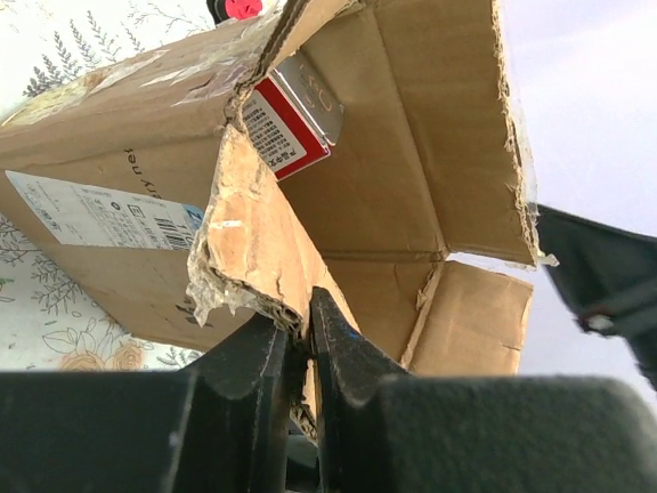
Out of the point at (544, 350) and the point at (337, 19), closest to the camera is the point at (337, 19).
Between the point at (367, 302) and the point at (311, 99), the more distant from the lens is the point at (367, 302).
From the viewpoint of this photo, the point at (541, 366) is 27 inches away.
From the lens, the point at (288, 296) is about 4 inches away.
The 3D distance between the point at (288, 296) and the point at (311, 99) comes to 5 inches.
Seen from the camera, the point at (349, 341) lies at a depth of 4 inches.
